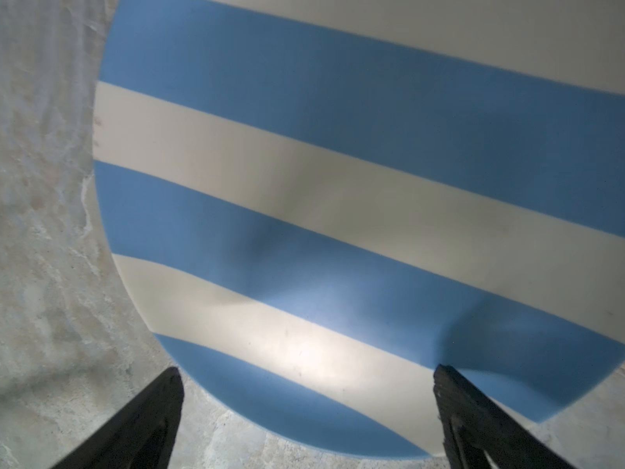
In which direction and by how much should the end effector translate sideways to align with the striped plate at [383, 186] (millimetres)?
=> right by 29 mm
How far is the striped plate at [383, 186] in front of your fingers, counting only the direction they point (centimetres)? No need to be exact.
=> approximately 3 cm
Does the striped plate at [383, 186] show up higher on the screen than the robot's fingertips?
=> yes
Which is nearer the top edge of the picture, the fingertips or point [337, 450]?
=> the fingertips
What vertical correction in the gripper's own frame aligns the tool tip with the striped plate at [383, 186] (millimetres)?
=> up by 58 mm
